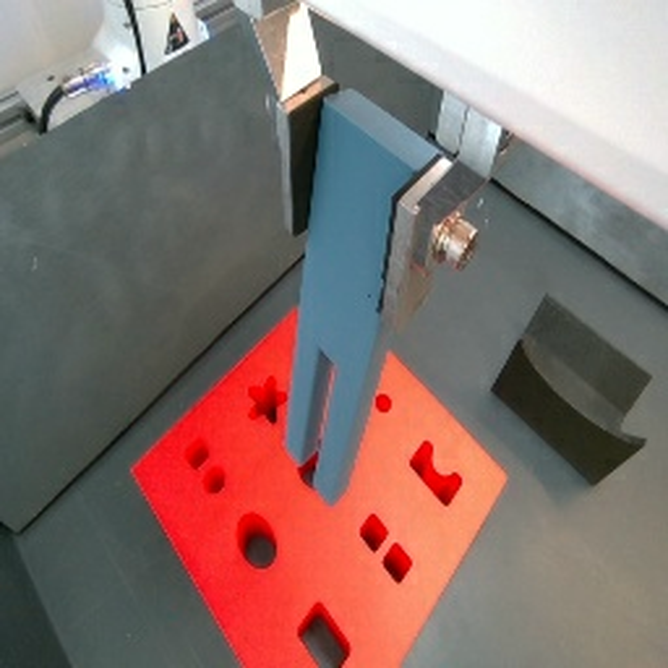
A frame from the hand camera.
### Does the photo show a red board? (yes/no)
yes

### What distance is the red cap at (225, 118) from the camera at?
I don't see the red cap anywhere in the frame.

